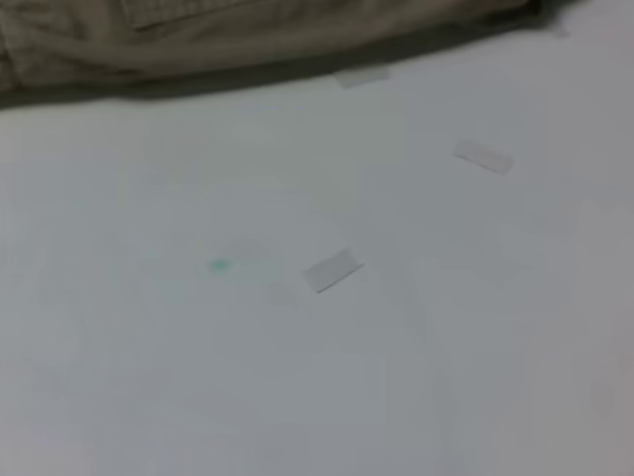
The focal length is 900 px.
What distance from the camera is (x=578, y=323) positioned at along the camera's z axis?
43.3cm

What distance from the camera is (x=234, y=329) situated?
40.7 centimetres

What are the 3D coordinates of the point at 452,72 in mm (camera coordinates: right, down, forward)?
(76, -93, 516)

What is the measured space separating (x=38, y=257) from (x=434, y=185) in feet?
0.66

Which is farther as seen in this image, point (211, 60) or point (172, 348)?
point (211, 60)

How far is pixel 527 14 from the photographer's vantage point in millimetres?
549

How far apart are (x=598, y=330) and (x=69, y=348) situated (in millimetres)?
242

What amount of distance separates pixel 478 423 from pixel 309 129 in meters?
0.17

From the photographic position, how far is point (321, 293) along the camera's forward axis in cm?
42.4

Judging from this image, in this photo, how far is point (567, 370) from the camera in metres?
0.42

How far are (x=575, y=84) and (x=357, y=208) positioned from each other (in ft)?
0.52

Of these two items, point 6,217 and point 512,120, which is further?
point 512,120

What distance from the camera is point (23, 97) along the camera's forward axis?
0.47 meters

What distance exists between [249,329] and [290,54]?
16.1 centimetres

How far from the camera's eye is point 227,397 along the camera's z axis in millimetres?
388

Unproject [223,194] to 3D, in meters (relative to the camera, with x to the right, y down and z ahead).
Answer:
(-0.047, -0.022, 0.447)

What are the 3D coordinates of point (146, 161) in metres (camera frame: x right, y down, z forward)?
(-0.086, -0.038, 0.453)

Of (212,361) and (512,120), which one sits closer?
(212,361)

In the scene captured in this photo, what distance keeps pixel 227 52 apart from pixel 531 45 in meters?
0.18

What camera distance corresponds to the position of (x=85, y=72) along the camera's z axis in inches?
17.99

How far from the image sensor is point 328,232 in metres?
0.44
